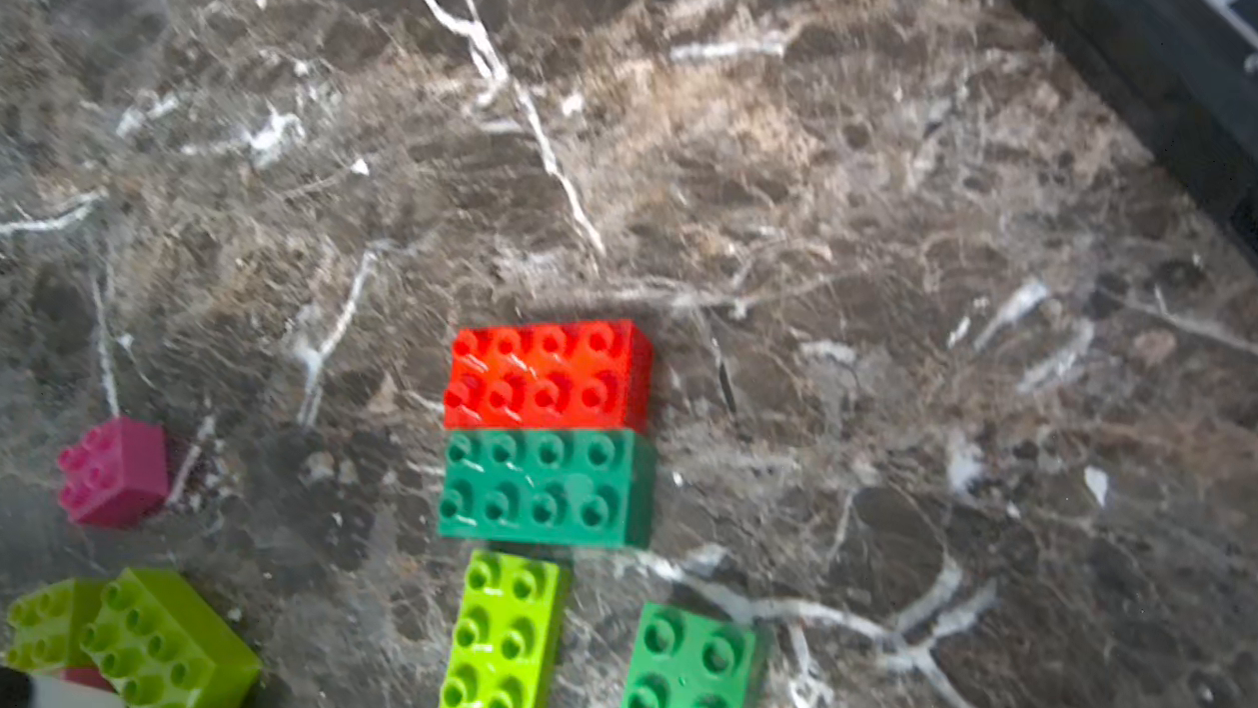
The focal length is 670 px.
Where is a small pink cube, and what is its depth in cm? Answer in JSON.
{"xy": [118, 461], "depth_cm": 26.9}
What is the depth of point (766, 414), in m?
0.202
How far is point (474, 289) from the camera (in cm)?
25.2
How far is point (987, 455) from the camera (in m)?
0.179
